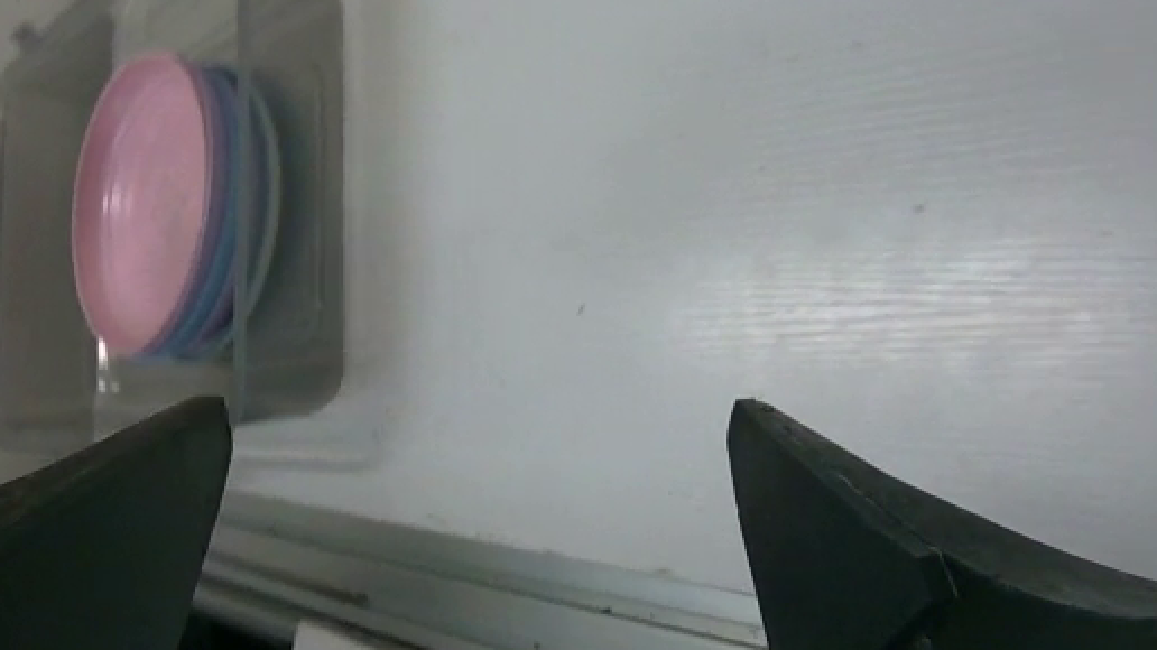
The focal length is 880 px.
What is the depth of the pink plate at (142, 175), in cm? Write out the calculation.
Physical size: about 18.8 cm
Edge pixels: (141, 59), (141, 350)
Apparent size = 350 - 59 = 291 px
Distance from the camera = focal length * physical size / apparent size = 880 * 18.8 / 291 = 56.9 cm
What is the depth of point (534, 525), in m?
0.400
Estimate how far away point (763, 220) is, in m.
0.327
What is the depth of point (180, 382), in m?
0.652
